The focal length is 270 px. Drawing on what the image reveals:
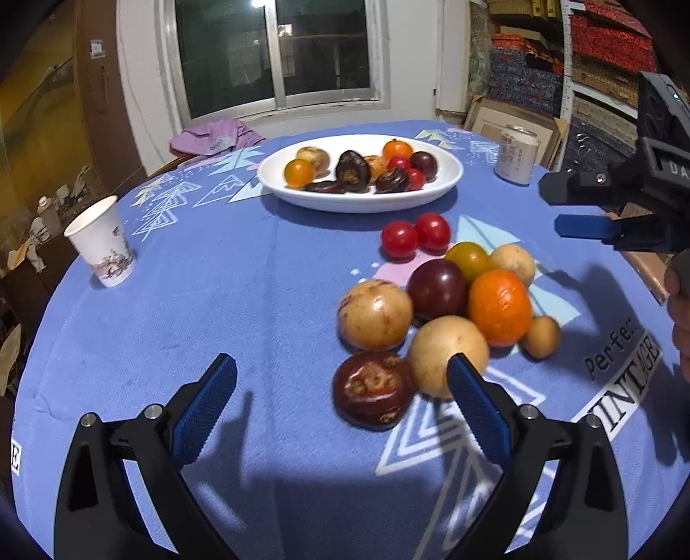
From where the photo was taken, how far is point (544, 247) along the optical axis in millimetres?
220

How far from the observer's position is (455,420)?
0.392 ft

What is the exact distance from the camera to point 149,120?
897 mm

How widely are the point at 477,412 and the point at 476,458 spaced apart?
57 mm

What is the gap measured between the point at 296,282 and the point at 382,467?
0.473 ft

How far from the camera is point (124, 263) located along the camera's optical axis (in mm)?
222

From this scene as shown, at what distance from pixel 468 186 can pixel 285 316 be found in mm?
301

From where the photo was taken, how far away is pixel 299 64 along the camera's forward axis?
3.463 feet

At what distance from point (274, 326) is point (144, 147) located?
148.2cm

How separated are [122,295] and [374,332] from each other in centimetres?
25.3

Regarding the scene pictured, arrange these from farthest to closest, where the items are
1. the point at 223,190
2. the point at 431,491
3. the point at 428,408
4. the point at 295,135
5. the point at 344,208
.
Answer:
the point at 295,135 → the point at 223,190 → the point at 344,208 → the point at 428,408 → the point at 431,491

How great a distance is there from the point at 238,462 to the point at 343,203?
8.41 inches

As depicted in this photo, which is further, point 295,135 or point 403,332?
point 295,135

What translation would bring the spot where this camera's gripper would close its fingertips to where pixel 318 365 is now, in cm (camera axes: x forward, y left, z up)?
(2.2, 1.3, -1.4)

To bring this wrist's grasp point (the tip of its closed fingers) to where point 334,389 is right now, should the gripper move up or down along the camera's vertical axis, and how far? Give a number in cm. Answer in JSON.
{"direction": "down", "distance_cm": 1.8}

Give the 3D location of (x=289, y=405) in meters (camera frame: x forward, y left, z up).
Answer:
(0.133, 0.028, -0.067)

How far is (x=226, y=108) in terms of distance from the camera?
1.134m

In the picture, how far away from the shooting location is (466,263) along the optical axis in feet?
0.539

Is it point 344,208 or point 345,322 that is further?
point 344,208

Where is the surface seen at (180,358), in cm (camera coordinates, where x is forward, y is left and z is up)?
(15.5, 11.1, -5.2)

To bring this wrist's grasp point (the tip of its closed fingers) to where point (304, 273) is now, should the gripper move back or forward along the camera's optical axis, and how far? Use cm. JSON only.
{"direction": "forward", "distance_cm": 8.0}

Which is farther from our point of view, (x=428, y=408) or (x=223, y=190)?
(x=223, y=190)

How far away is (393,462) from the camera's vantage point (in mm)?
108

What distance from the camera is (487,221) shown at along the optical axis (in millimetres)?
255

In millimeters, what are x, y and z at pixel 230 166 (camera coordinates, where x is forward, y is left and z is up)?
(428, 206, 217)

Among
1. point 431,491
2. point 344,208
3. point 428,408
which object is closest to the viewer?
point 431,491

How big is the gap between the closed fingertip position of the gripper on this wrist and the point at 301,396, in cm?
3.6
